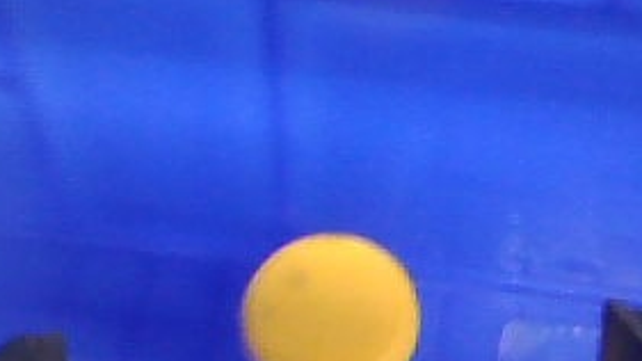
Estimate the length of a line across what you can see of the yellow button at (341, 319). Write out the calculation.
Actual size ≈ 3.7 cm
Opposite edges: (243, 319), (419, 319)
Size in the image = 419 - 243 = 176 px
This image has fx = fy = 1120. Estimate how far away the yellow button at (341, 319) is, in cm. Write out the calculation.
Distance = focal length × actual size / size in the image = 1120 × 3.7 / 176 = 23.5 cm
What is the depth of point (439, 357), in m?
0.303
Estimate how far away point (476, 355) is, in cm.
30.3
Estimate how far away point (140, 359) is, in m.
0.303
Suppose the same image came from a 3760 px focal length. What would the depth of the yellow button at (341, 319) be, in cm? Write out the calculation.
Distance = focal length × actual size / size in the image = 3760 × 3.7 / 176 = 79.0 cm
